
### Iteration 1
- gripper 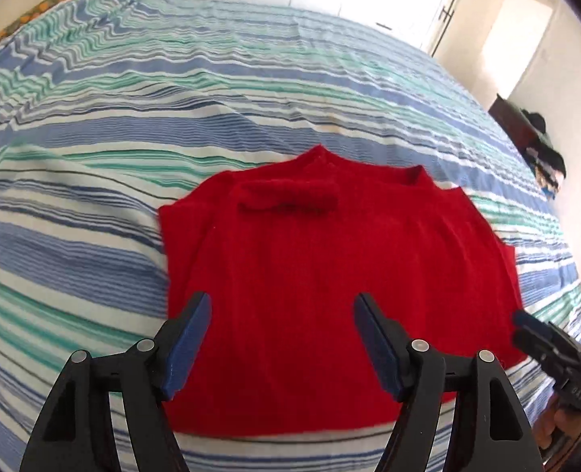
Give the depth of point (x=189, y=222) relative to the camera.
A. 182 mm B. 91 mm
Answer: A.
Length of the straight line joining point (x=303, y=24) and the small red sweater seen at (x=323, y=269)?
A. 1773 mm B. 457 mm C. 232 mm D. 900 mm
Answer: D.

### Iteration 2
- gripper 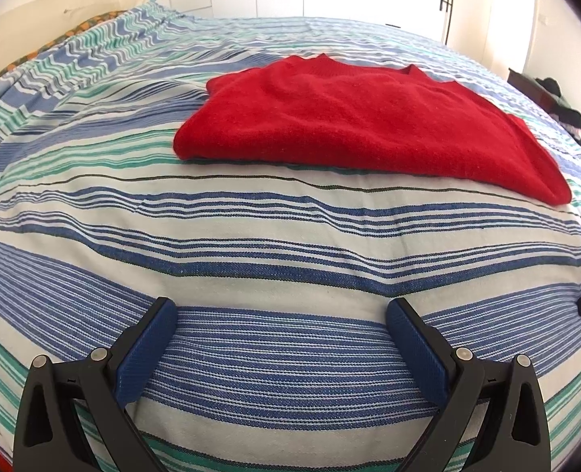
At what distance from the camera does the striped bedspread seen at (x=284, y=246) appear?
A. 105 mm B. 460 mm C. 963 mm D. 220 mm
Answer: A.
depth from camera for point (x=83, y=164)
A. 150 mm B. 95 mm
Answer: A.
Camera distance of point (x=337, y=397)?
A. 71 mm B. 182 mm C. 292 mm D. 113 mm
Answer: A.
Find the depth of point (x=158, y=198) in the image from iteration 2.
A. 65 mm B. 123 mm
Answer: B.
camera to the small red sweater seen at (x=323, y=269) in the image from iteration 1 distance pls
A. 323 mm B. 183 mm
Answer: B.
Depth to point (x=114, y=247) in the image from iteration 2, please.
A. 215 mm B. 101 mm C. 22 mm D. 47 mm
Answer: B.
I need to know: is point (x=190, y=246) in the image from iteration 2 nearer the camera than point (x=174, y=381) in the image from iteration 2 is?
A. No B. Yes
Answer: A.
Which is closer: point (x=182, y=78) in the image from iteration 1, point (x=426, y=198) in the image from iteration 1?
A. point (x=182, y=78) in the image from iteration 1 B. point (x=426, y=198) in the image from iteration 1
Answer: B.
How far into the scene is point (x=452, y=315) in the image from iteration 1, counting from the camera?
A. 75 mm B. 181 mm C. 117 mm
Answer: B.
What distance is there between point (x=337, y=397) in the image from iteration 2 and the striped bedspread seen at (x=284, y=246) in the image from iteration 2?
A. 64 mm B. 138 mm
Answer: A.
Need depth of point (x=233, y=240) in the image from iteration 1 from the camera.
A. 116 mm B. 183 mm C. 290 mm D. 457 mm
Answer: B.
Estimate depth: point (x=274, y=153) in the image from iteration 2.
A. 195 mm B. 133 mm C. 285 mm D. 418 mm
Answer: B.
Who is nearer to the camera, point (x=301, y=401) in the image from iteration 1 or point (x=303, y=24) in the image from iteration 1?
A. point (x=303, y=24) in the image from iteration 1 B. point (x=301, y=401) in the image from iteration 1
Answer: B.
